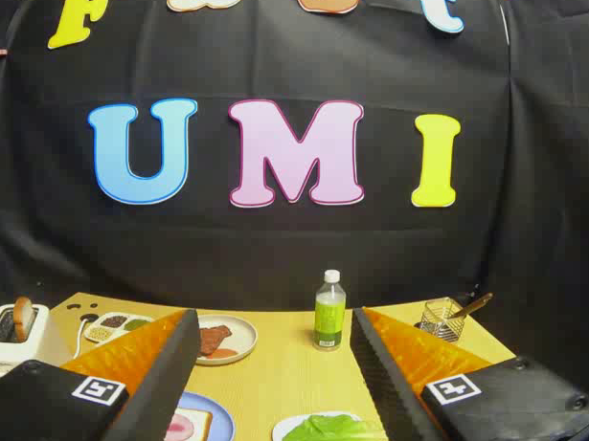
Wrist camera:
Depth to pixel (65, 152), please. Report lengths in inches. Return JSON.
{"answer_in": 29.9}
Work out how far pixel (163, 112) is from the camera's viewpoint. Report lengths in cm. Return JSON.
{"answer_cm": 74.6}
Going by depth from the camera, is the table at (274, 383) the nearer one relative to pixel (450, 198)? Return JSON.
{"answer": true}
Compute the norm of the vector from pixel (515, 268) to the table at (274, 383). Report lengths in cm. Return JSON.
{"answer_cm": 94.0}
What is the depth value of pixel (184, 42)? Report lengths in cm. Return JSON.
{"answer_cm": 70.0}
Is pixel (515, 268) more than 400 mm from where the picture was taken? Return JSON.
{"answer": true}
